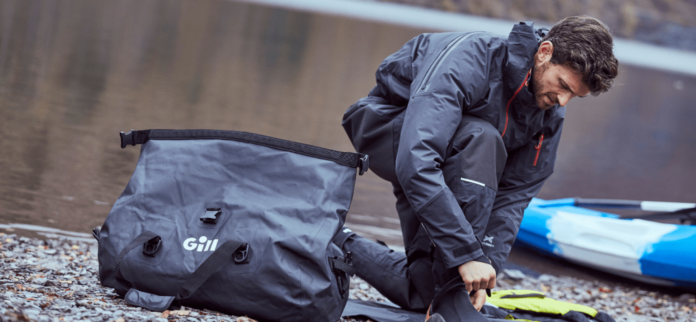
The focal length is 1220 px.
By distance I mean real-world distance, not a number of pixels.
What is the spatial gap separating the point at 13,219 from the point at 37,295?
3.91 m

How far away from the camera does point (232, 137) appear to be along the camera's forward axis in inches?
224

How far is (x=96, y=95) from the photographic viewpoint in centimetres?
1944

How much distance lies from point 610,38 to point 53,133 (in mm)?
9268

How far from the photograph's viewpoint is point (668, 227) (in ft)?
37.4

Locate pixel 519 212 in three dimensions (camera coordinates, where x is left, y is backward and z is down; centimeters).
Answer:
(-101, -721, 30)

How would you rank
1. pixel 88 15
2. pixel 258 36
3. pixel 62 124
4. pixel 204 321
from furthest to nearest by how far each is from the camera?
pixel 258 36 > pixel 88 15 > pixel 62 124 > pixel 204 321

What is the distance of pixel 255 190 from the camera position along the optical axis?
5.55 m

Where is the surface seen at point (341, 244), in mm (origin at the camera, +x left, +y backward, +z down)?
(40, -7562, 517)

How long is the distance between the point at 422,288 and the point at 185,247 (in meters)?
1.95

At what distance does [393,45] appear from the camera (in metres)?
70.9

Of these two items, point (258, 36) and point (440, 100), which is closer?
point (440, 100)

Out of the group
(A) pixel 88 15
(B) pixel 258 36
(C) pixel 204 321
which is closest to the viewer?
(C) pixel 204 321

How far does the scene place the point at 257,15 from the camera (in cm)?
7894

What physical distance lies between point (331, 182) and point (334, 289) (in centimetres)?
48

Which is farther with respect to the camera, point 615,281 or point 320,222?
point 615,281

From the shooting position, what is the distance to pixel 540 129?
698cm

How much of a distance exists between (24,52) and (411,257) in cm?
1876

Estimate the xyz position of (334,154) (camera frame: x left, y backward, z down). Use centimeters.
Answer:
(6, -554, -3)

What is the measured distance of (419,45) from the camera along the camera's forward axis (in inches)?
261

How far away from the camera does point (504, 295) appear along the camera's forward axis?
771 cm

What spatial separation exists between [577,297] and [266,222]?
5.21 m

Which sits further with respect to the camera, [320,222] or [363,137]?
[363,137]
